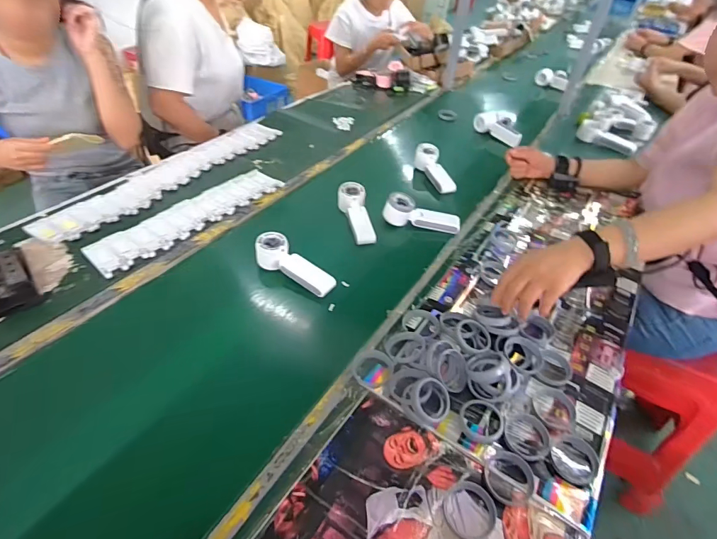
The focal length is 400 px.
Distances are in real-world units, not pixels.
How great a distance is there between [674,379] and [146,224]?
1211 millimetres

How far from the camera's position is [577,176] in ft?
3.299

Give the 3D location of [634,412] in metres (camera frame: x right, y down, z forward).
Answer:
(0.893, 0.462, 1.293)

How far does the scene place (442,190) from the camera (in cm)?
98.0

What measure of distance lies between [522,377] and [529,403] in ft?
0.150

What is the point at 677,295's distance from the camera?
805mm

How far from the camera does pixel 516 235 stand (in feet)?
2.772

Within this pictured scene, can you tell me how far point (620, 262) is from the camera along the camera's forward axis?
56.8cm

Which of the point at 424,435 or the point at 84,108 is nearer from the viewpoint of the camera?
the point at 424,435

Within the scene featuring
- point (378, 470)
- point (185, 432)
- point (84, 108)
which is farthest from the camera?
point (84, 108)

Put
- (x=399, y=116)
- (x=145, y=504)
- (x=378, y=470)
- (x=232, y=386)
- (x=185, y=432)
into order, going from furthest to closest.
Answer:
(x=399, y=116) → (x=232, y=386) → (x=185, y=432) → (x=145, y=504) → (x=378, y=470)

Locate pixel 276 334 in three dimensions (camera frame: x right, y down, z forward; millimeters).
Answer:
(-154, 122, 752)

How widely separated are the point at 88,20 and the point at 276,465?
1.004m

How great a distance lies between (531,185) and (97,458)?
40.40 inches

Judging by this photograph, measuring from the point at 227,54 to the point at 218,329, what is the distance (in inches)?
38.56

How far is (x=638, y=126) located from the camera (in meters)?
1.262

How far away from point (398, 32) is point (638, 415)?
1642 millimetres

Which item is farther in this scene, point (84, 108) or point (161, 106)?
point (161, 106)

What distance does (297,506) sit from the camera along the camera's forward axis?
1.503 feet

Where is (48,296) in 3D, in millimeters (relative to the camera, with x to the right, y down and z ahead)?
(-525, 45, 677)

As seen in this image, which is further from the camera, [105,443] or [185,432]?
[185,432]

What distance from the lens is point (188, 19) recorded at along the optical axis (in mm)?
1093

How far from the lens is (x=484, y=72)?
1677 millimetres
